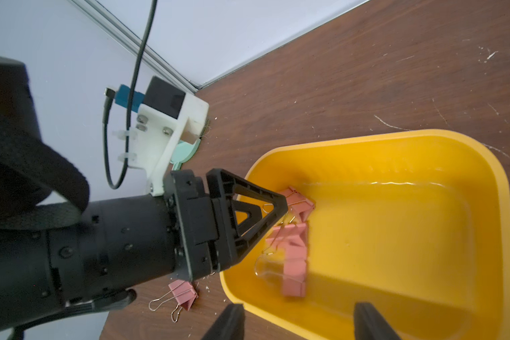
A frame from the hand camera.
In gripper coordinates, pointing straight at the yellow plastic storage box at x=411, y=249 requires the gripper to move down.
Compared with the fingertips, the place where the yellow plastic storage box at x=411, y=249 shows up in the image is higher.
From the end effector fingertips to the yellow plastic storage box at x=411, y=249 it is 166 mm.
